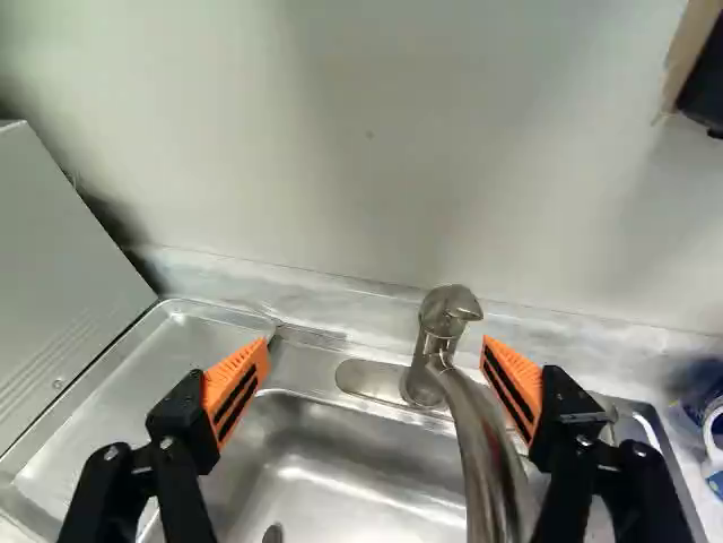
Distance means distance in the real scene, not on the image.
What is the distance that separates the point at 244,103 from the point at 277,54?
63 millimetres

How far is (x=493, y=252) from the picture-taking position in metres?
0.331

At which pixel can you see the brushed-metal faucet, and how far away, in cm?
[429, 370], 26.4 cm

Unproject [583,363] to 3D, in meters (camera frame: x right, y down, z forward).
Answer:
(0.299, 0.112, 0.377)

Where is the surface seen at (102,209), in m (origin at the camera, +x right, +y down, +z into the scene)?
(-0.461, -0.127, 0.452)

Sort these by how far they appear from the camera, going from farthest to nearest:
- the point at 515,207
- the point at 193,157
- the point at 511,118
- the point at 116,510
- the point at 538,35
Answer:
the point at 193,157 → the point at 515,207 → the point at 511,118 → the point at 538,35 → the point at 116,510

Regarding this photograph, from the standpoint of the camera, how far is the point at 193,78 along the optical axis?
0.903ft

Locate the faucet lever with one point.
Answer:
[455, 300]

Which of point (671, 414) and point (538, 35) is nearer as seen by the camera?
point (538, 35)

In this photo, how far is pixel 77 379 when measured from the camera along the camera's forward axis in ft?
1.223

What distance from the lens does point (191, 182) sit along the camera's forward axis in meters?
0.368

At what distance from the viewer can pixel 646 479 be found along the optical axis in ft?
0.290

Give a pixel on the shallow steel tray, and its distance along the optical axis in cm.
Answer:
(198, 353), 43.3 cm

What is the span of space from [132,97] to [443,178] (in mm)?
370

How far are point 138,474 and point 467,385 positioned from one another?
19.3 cm

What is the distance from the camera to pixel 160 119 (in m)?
0.315

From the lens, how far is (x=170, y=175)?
369mm

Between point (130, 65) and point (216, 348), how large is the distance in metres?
0.376

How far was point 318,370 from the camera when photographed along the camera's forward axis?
0.412 meters

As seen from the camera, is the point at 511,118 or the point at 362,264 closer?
the point at 511,118
